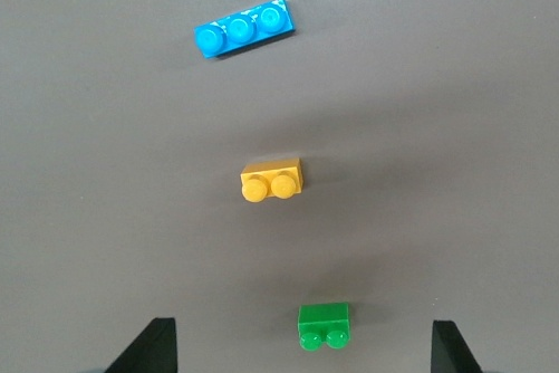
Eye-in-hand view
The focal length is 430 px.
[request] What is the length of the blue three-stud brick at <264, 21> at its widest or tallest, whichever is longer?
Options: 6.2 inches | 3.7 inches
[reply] 3.7 inches
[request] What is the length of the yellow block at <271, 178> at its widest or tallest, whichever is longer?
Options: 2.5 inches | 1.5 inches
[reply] 2.5 inches
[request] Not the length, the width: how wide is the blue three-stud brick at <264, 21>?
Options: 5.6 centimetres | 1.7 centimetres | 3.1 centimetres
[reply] 3.1 centimetres
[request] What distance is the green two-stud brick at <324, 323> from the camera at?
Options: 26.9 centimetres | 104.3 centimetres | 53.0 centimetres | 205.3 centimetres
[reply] 53.0 centimetres
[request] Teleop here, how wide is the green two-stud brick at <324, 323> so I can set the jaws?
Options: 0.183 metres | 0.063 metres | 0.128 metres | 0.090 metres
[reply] 0.063 metres
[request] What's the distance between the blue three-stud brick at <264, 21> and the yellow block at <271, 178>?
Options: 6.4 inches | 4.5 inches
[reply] 6.4 inches
